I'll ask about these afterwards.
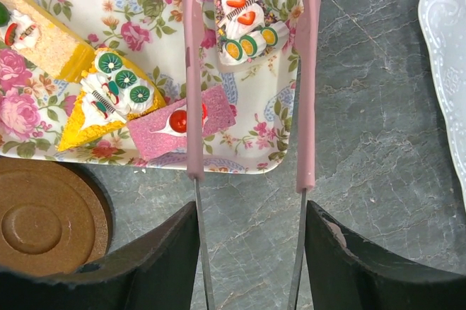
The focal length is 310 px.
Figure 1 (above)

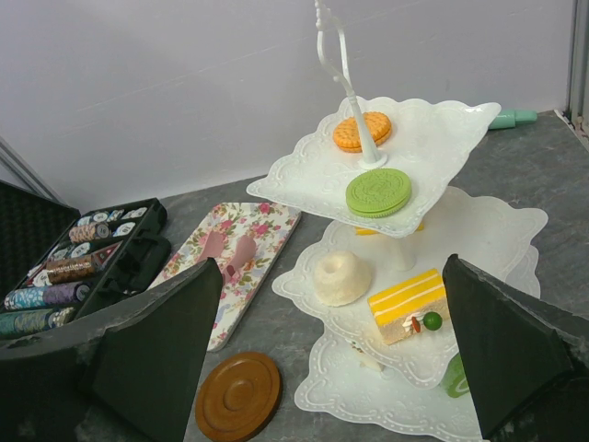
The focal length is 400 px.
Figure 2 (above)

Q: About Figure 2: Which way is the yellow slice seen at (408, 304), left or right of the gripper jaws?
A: right
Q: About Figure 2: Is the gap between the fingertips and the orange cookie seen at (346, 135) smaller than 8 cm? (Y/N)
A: N
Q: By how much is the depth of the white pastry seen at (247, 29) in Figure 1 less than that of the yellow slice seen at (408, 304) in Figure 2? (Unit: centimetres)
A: 12.9 cm
